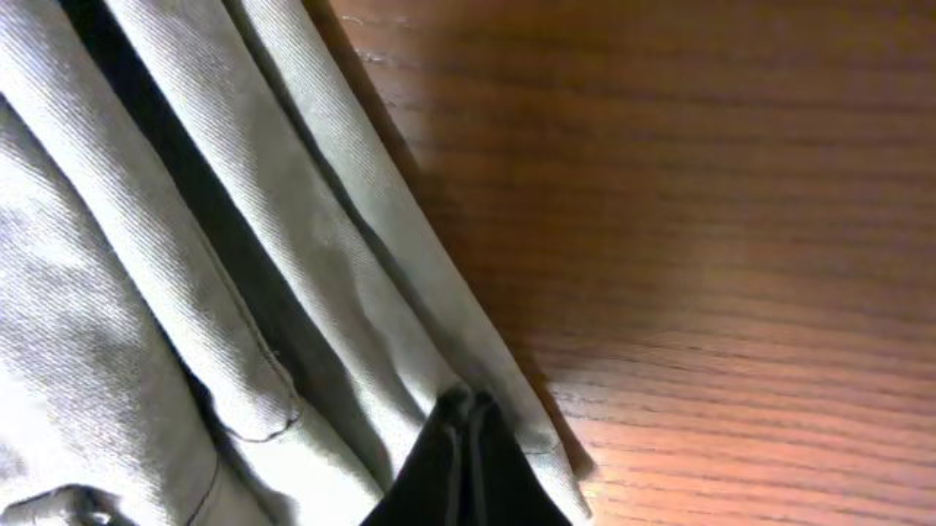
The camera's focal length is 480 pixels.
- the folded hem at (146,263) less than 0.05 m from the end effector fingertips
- Nope.
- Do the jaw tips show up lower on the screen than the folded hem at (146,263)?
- Yep.
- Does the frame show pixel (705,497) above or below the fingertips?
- Below.
